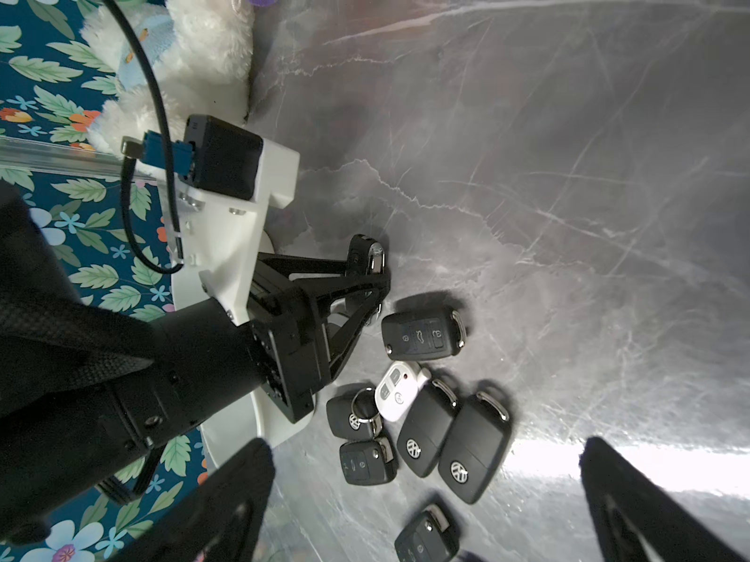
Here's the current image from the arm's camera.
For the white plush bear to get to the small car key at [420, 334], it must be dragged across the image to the right.
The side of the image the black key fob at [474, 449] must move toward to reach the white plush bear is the left.
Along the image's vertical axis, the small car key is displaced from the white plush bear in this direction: down.
